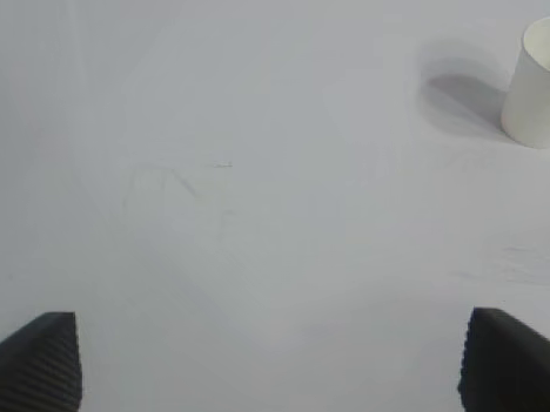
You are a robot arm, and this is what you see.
Compute the depth of pixel <307, 33> in camera coordinates. In centimeters, please. approximately 60.0cm
Compute the depth of pixel <215, 183> in camera coordinates. In centimeters, please. approximately 48.0cm
Compute the depth of pixel <276, 229> in camera coordinates. In centimeters, please. approximately 45.4cm
Compute the depth of pixel <386, 349> in camera coordinates. In centimeters, please. approximately 39.6cm
